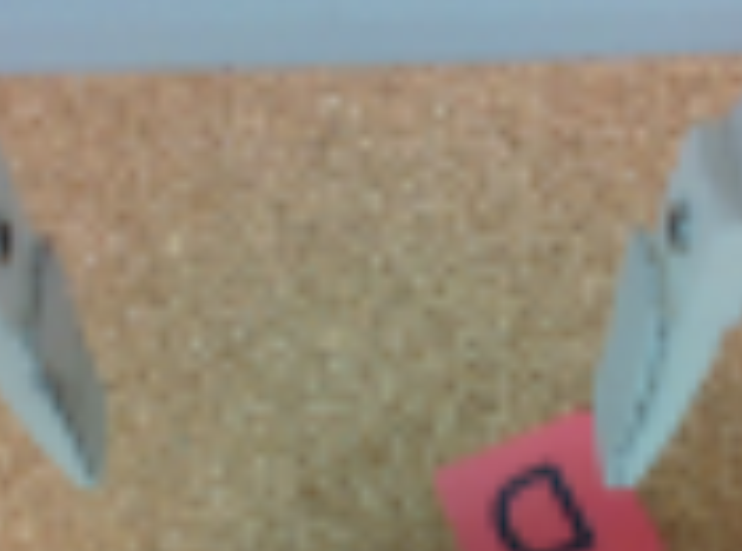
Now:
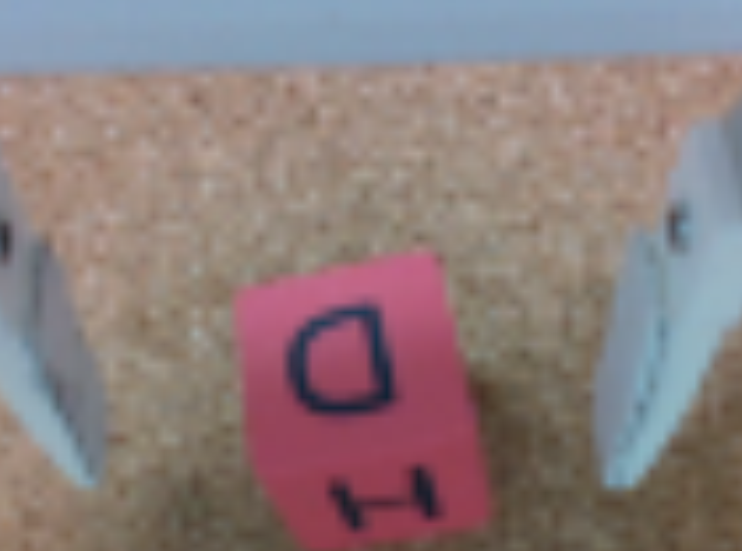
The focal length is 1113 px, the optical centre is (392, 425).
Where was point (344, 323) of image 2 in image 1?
[535, 482]
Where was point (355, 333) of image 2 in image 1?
[545, 490]
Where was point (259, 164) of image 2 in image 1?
[379, 332]
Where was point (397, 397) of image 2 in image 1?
[594, 540]
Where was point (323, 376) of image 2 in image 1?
[527, 530]
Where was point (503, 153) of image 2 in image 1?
[588, 287]
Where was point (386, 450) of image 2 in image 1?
out of view
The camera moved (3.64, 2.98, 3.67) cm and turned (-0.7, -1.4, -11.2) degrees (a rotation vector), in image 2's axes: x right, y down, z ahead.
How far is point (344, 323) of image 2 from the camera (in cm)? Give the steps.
Match in image 1: (535, 482)
Lens distortion: small
Corrected for the turn = (535, 482) rotated by (0.7, 1.4, 11.2) degrees = (550, 498)
Disparity in x = 550 − 344 = 206 px
Pixels from centre = 550 − 392 = 158 px
Depth = (focal length × move right − pixels from centre × move ahead) / disparity = (1113 × 3.64 − 158 × 3.67) / 206 = (4051.32 − 579.86) / 206 = 3471.46 / 206 = 16.9 cm
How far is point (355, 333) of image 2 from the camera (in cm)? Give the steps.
Match in image 1: (545, 490)
Lens distortion: small
Corrected for the turn = (545, 490) rotated by (0.7, 1.4, 11.2) degrees = (558, 508)
Disparity in x = 558 − 355 = 203 px
Pixels from centre = 558 − 392 = 166 px
Depth = (focal length × move right − pixels from centre × move ahead) / disparity = (1113 × 3.64 − 166 × 3.67) / 203 = (4051.32 − 609.22) / 203 = 3442.1 / 203 = 17.0 cm
